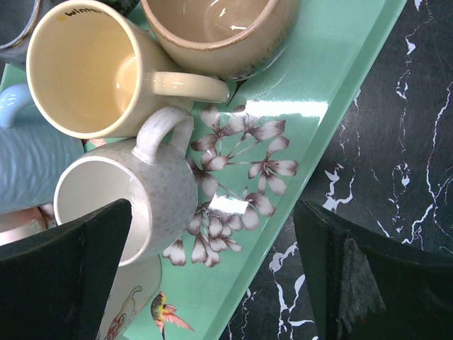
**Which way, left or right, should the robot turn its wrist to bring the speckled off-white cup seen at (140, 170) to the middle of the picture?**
left

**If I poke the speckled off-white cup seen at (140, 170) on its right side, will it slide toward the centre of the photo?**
no

